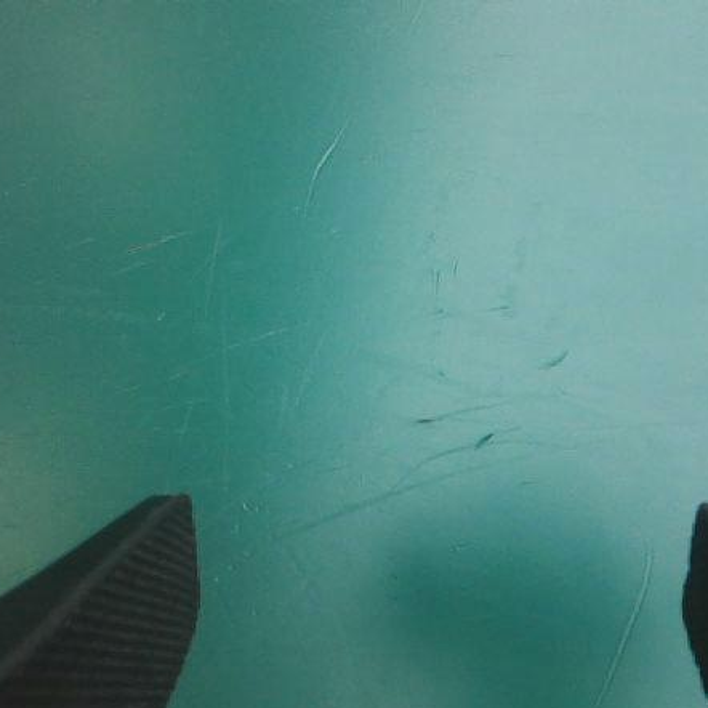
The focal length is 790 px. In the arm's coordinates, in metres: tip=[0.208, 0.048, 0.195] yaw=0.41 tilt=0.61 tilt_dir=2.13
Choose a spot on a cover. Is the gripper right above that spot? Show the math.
Cover: at (452, 401)
Where the gripper would land: (476, 547)
Error right in the image ≈ -0.008 m
Error up in the image ≈ 0.045 m
Image right, in the arm's axes = (cos(yaw), sin(yaw)) = (cos(0.41), sin(0.41)) = (0.917, 0.399)
Image up, in the arm's axes = (-sin(yaw), cos(yaw)) = (-0.399, 0.917)
Move = error right × image right + error up × image up = -0.008 × (0.917, 0.399) + 0.045 × (-0.399, 0.917) = (-0.025, 0.038) m
Goal = tip + move = (0.208, 0.048) + (-0.025, 0.038) = (0.183, 0.086) m
Length of the move = √((-0.025)² + 0.038²) = 0.045 m
Lined up (within 0.02 m)? 0.045 ≥ 0.02, so no
